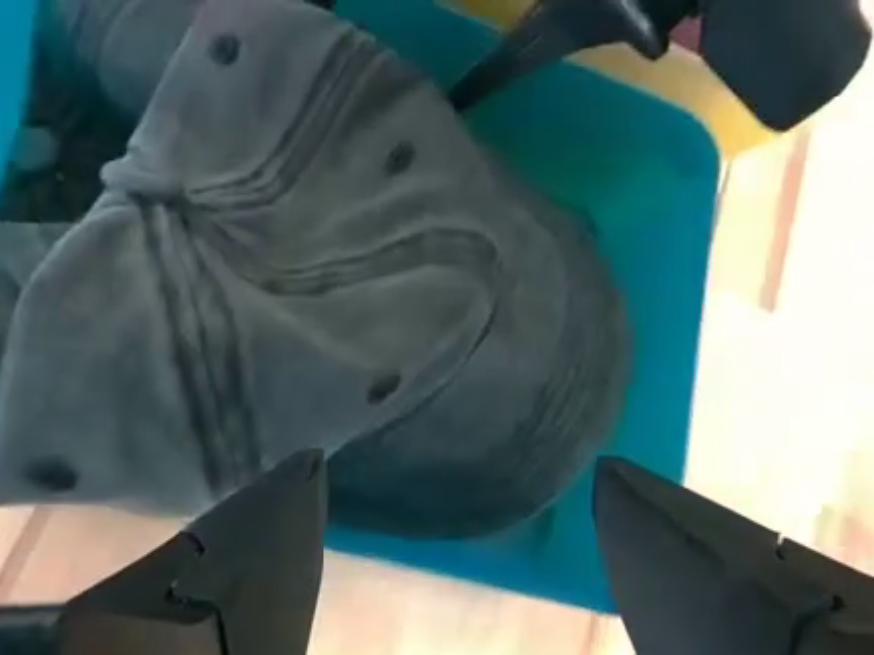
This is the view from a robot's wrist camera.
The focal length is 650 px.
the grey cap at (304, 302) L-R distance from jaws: Left: 4 centimeters
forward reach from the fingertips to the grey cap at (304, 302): 7 centimeters
